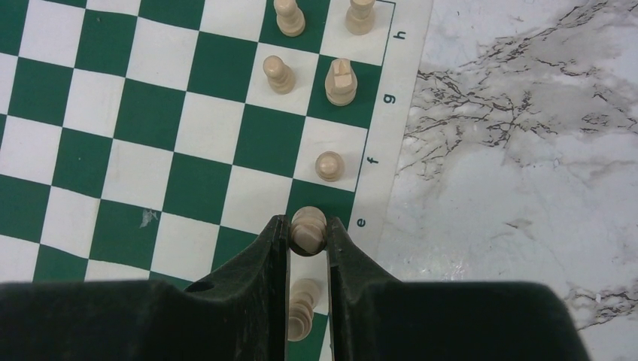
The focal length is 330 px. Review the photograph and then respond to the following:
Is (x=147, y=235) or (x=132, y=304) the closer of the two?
(x=132, y=304)

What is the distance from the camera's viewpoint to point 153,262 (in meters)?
0.196

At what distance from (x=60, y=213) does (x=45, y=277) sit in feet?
0.135

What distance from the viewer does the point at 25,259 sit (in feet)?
0.660

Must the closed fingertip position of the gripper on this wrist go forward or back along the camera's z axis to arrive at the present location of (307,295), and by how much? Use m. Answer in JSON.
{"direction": "forward", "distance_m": 0.026}

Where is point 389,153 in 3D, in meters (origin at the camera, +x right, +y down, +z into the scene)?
(0.039, -0.016, 0.188)

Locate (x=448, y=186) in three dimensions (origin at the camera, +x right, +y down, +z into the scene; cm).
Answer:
(7.4, 0.3, 18.7)

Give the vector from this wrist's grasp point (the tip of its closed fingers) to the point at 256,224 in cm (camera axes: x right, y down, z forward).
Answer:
(-3.2, 0.6, 4.3)

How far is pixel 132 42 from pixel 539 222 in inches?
10.32

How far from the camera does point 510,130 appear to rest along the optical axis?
0.607 ft

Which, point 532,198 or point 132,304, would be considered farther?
point 532,198

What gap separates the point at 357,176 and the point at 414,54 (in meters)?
0.077

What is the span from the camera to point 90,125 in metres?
0.198

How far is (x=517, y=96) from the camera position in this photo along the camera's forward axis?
18.5 cm

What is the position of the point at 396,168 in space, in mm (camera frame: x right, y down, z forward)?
(43, -8, 188)

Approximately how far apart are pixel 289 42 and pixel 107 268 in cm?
17.5

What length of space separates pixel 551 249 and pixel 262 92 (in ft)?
0.620

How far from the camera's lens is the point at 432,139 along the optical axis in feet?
0.615

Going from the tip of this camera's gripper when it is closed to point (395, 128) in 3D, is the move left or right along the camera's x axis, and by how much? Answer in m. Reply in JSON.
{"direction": "right", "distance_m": 0.048}

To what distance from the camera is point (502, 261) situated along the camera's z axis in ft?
0.610

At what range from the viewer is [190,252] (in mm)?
195

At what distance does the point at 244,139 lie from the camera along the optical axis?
192mm

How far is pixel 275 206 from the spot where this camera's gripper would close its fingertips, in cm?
4.8

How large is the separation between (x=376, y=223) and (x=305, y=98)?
83mm
